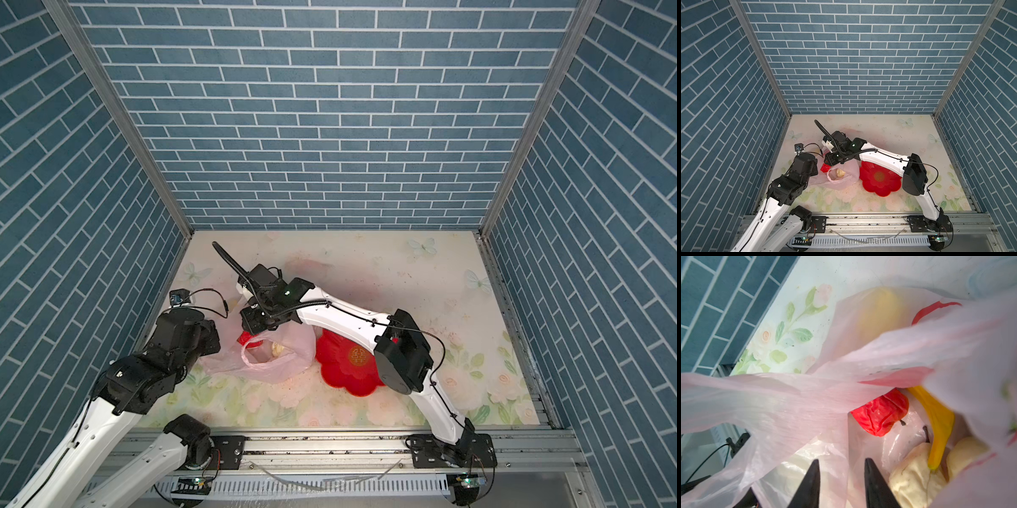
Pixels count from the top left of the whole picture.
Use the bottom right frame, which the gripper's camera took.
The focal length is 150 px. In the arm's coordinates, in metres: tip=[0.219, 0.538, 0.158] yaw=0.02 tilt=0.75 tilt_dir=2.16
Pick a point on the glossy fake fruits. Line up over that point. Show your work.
Glossy fake fruits: pixel (880, 413)
Spot straight below the gripper: (874, 436)
Gap right in the picture ≈ 0.012 m
Gap up in the picture ≈ 0.027 m
Picture right, in the arm's axes = (cos(yaw), sin(yaw)) = (cos(0.02), sin(0.02)) = (1.000, 0.020)
Picture up, in the arm's axes = (-sin(yaw), cos(yaw)) = (-0.020, 1.000)
Move = gap right × picture right + gap up × picture up = 0.012 × (1.000, 0.020) + 0.027 × (-0.020, 1.000) = (0.011, 0.027) m
New position = tip + move = (0.219, 0.538) + (0.011, 0.027) = (0.230, 0.565) m
Length of the move = √(0.011² + 0.027²) = 0.029 m
Lined up to begin with (within 0.02 m)? 0.029 ≥ 0.02, so no
